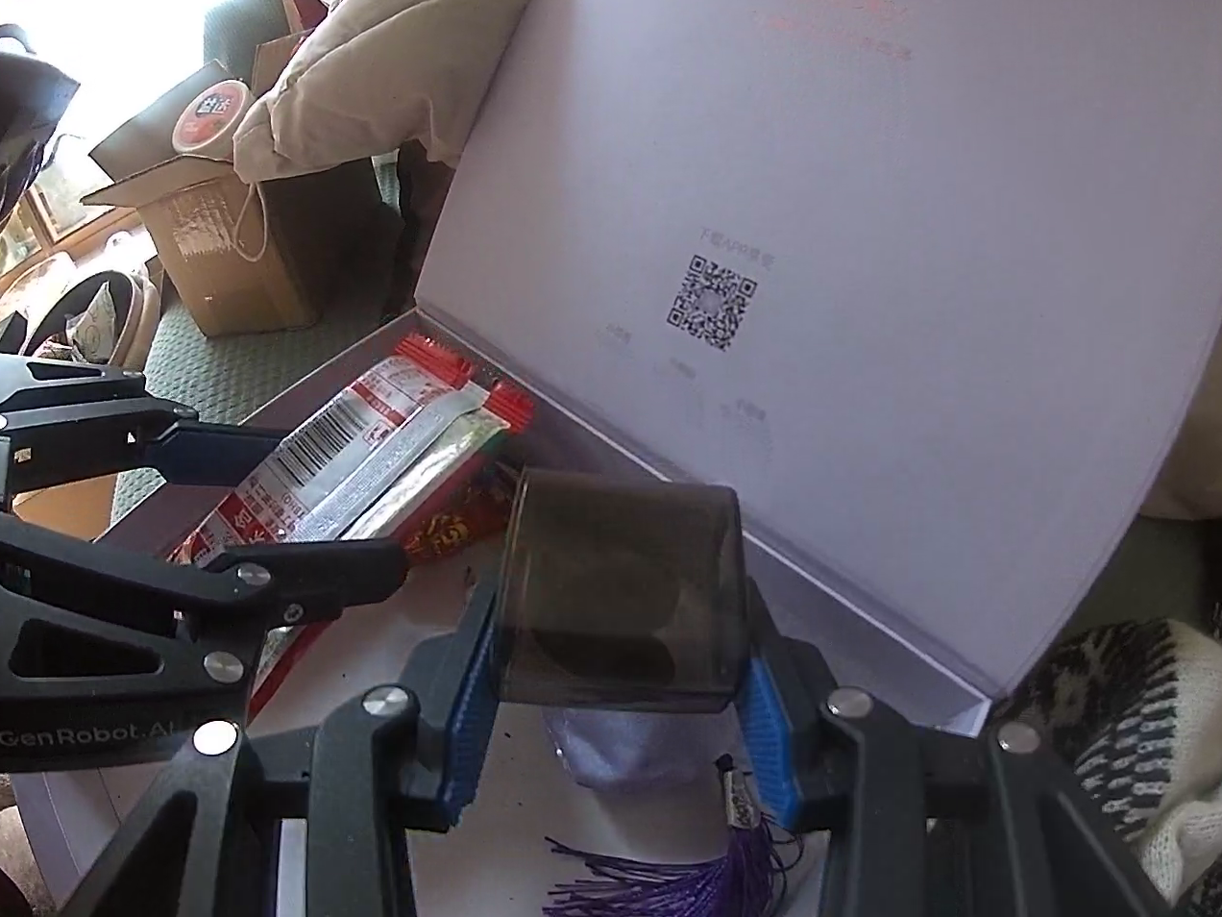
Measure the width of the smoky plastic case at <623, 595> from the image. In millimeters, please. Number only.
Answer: 44
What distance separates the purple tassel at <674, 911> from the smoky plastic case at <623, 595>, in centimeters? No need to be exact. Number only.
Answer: 11
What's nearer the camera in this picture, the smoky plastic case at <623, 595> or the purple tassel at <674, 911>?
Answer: smoky plastic case
